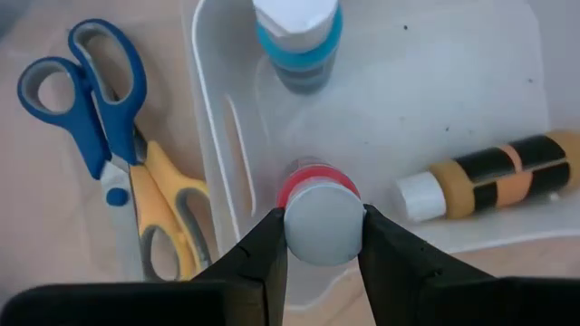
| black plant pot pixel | no black plant pot visible |
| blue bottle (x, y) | 299,41 |
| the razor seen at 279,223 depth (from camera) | can't see any razor |
